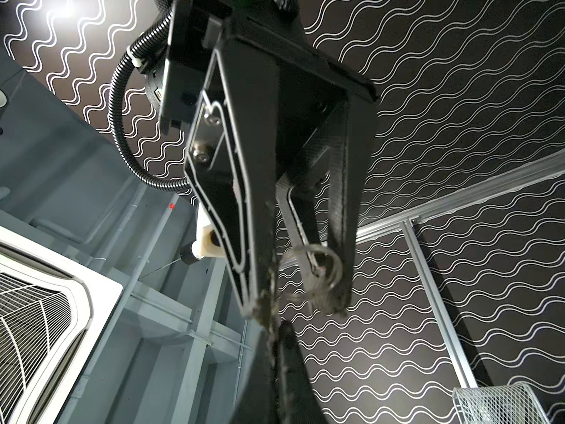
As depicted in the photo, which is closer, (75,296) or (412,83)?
(412,83)

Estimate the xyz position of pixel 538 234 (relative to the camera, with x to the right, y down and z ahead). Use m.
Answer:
(0.625, 0.051, 0.590)

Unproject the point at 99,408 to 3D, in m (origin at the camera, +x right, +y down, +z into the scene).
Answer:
(-1.193, 1.189, 1.597)

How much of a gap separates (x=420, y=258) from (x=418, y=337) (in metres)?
0.190

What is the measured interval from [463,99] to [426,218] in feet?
1.171

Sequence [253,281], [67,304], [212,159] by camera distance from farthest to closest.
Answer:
[67,304] → [212,159] → [253,281]

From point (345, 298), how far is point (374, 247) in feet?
2.606

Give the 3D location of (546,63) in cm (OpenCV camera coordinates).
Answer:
(53.7, -28.2, 47.3)

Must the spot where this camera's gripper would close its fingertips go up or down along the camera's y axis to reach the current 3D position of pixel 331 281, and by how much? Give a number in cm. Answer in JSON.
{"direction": "up", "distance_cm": 2.2}

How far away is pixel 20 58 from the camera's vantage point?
1.488 feet

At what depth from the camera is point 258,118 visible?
0.074 meters

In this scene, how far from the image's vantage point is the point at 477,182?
700 millimetres

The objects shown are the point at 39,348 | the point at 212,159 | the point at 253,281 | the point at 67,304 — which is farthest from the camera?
the point at 67,304

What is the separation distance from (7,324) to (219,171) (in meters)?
1.337

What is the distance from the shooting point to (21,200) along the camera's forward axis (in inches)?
62.80

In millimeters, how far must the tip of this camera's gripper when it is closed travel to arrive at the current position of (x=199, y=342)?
2075

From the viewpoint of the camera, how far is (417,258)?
2.247 ft

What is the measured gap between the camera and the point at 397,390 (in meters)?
0.585

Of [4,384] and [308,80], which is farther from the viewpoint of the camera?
[4,384]

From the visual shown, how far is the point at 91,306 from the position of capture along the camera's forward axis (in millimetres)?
1162

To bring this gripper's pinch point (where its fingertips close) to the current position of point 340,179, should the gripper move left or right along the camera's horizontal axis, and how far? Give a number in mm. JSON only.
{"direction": "right", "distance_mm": 25}

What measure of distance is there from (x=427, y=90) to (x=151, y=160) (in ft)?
2.283

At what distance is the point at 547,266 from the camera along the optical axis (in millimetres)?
554

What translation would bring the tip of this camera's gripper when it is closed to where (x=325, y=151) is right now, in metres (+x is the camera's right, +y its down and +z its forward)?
(0.022, -0.072, 0.010)

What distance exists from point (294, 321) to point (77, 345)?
98.9 cm

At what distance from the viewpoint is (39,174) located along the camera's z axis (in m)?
1.728

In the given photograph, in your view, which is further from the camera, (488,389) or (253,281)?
(488,389)
